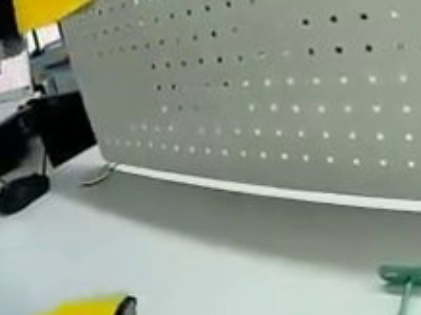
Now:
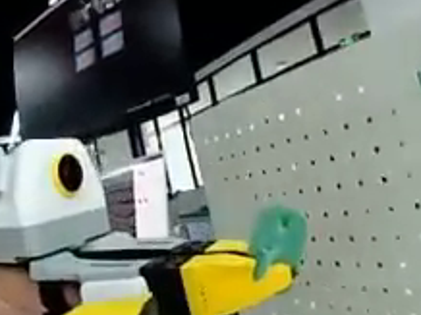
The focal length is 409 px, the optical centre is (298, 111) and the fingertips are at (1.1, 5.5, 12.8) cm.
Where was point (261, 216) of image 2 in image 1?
out of view
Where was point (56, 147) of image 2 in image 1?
out of view
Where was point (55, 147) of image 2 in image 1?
out of view
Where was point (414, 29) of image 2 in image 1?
out of view
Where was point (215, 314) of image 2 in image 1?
[34, 25]
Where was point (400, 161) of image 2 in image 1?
out of view
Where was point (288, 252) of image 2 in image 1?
out of view
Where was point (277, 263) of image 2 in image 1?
out of view
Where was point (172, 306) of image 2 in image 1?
[4, 24]
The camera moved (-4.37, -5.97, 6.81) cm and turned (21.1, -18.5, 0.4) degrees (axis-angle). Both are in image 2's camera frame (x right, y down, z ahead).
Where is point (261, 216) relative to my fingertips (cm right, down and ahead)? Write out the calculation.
Same point in image 1: out of view, so can't triangulate
Depth ≈ 18.9 cm
Right of the camera = (x - centre x) · depth / focal length = (261 - 298) · 18.9 / 409 = -1.7 cm
Down from the camera = (y - centre y) · depth / focal length = (216 - 111) · 18.9 / 409 = 4.9 cm
Offset = (right, down, depth) - fingertips = (-1.7, 4.9, 18.9) - (1.1, 5.5, 12.8) = (-2.8, -0.6, 6.1) cm
Between the fingers? no
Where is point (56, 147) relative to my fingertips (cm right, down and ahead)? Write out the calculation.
Same point in image 1: out of view, so can't triangulate
Depth ≈ 20.2 cm
Right of the camera ≈ -13.7 cm
Down from the camera ≈ 2.0 cm
Offset = (right, down, depth) - fingertips = (-13.7, 2.0, 20.2) - (1.1, 5.5, 12.8) = (-14.8, -3.5, 7.4) cm
Between the fingers? no
